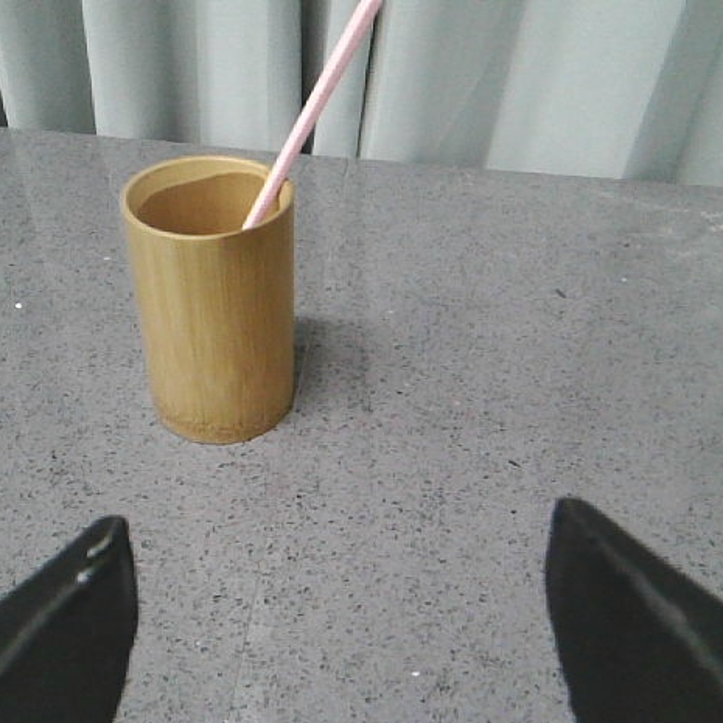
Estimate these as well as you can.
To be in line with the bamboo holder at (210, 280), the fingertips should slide 6.0 centimeters to the left.
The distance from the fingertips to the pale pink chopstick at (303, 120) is 28.1 centimeters.
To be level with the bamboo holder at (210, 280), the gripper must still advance 23.1 centimeters.
